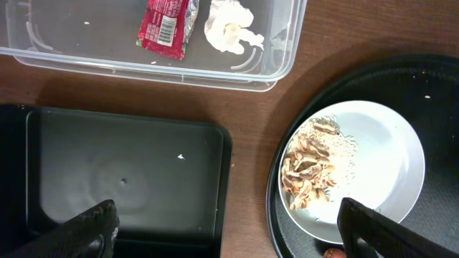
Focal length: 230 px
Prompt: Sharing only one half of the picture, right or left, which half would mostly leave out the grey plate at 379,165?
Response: left

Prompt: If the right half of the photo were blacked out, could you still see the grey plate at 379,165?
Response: no

